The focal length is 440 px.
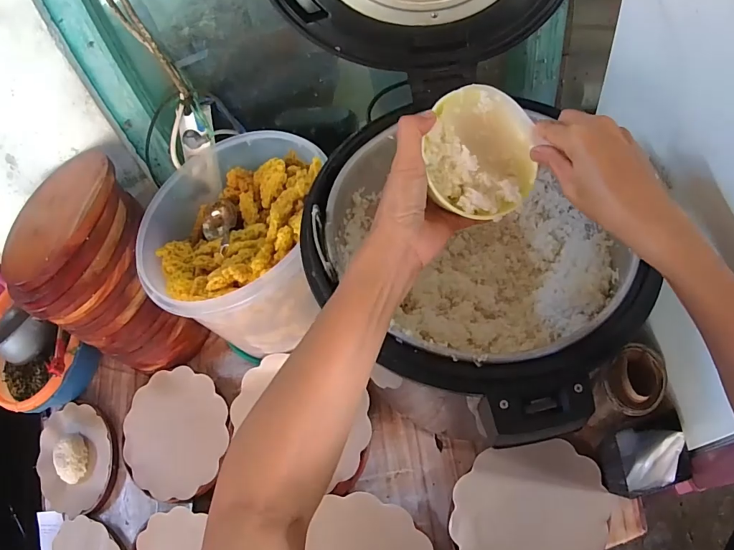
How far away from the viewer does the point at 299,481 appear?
262 mm

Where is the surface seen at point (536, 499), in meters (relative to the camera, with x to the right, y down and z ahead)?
(0.240, 0.318, 0.537)

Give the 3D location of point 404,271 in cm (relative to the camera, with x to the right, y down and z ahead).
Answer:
(2.7, -0.2, 32.8)

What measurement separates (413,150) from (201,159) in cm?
49.4

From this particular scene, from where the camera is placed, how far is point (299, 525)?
0.267m

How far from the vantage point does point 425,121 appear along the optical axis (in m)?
0.317

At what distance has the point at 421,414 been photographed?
1.956 ft

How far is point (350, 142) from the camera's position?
1.652 ft

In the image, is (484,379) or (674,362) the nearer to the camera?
(484,379)

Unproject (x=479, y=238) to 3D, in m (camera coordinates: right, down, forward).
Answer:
(0.156, -0.054, 0.609)

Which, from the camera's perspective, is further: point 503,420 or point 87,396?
point 87,396

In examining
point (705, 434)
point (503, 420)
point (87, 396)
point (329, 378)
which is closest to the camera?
point (329, 378)

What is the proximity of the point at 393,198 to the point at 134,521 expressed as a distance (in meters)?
0.758

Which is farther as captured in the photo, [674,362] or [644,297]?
[674,362]

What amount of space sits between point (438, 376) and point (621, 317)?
17.5 cm

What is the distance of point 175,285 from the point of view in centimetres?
57.3

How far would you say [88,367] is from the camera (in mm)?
788

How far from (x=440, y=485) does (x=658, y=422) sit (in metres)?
0.340

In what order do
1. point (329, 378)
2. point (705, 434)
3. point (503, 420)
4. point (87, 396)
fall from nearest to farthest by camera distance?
point (329, 378)
point (503, 420)
point (705, 434)
point (87, 396)

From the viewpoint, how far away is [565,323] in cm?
44.9

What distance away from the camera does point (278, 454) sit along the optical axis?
259mm

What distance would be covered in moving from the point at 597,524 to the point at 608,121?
0.549 m

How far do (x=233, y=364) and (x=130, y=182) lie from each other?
0.386 m
